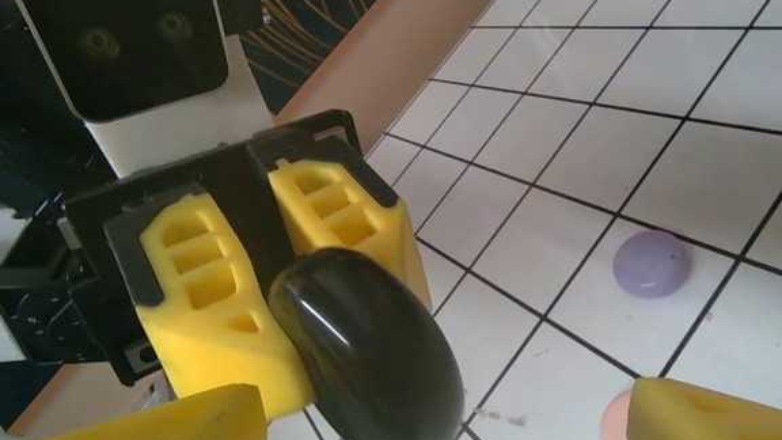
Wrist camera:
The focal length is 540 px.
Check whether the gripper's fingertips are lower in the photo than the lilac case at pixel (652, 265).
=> Yes.
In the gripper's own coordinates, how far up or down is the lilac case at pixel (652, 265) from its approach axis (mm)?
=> The gripper's vertical error to the lilac case at pixel (652, 265), expressed in its own frame, is 118 mm down.
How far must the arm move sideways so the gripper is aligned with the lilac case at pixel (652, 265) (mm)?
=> About 143 mm right, I think.
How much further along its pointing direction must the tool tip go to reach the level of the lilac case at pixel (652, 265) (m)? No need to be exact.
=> The lilac case at pixel (652, 265) is 0.24 m ahead.
